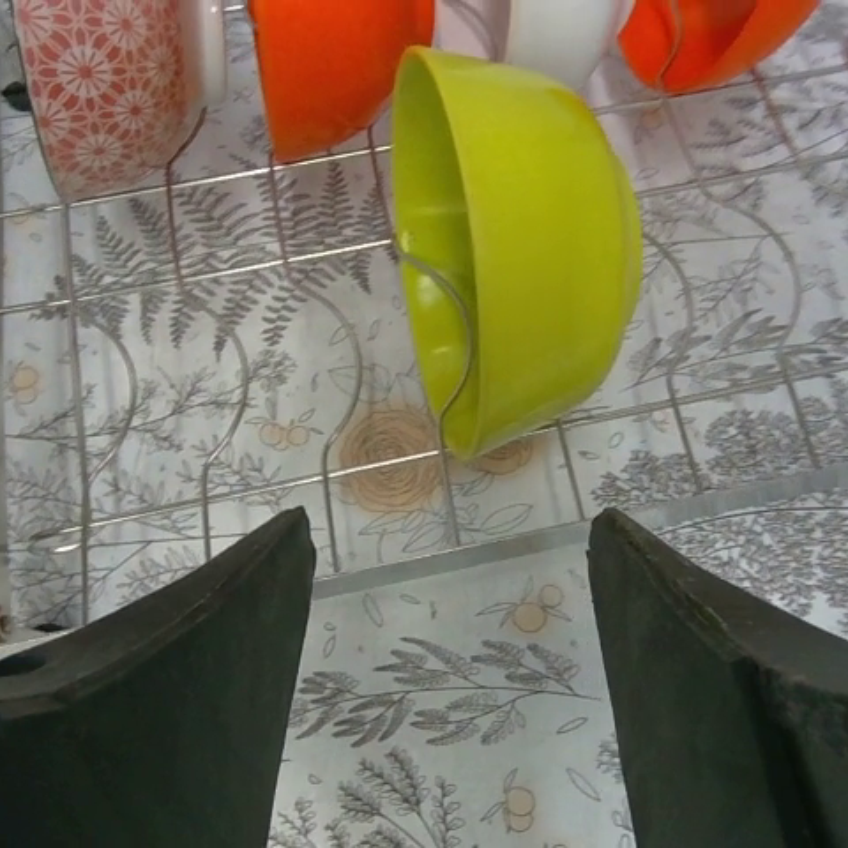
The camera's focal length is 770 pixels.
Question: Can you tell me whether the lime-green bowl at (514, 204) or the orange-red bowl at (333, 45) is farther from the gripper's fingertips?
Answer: The orange-red bowl.

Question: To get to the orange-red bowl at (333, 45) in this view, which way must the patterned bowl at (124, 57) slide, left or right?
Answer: Right.

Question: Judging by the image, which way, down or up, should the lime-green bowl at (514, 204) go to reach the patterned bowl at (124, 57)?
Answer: Up.

